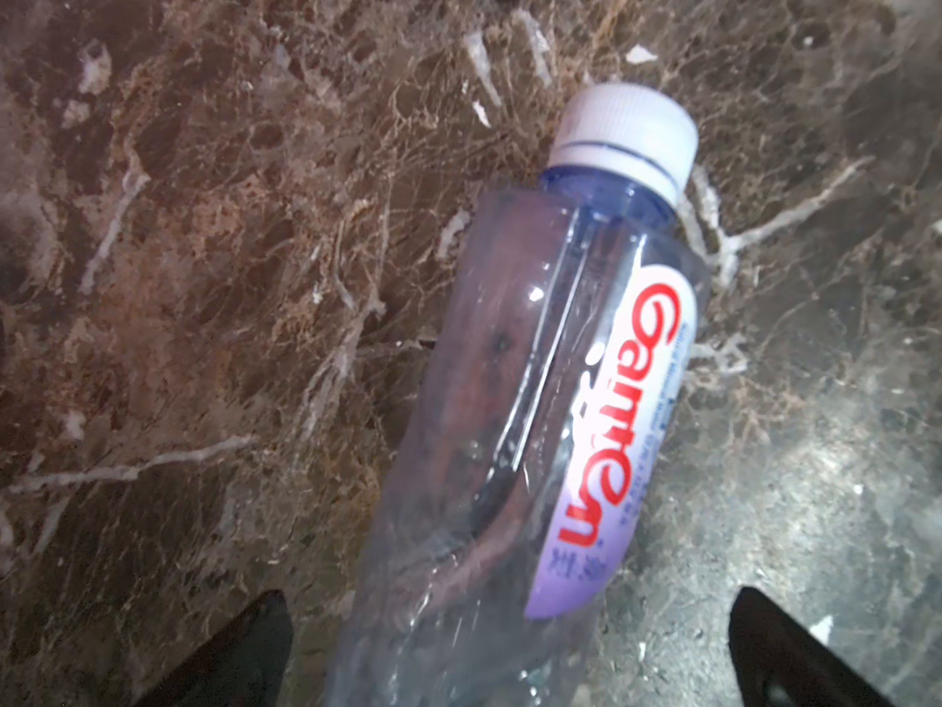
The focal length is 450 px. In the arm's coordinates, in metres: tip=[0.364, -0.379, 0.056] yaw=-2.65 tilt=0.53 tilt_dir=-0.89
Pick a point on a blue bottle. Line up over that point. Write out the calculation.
Blue bottle: pixel (513, 491)
Where the gripper would land: (503, 616)
Gap right in the picture: about 0.003 m
Gap up in the picture: about 0.027 m
Picture right, in the arm's axes = (cos(yaw), sin(yaw)) = (cos(-2.65), sin(-2.65)) = (-0.882, -0.472)
Picture up, in the arm's axes = (-sin(yaw), cos(yaw)) = (0.472, -0.882)
Move = gap right * picture right + gap up * picture up = 0.003 * (-0.882, -0.472) + 0.027 * (0.472, -0.882) = (0.010, -0.025) m
Goal = tip + move = (0.364, -0.379) + (0.010, -0.025) = (0.374, -0.404) m
Length of the move = sqrt(0.010^2 + (-0.025)^2) = 0.027 m
Lined up to begin with (within 0.02 m)? 0.027 >= 0.02, so no
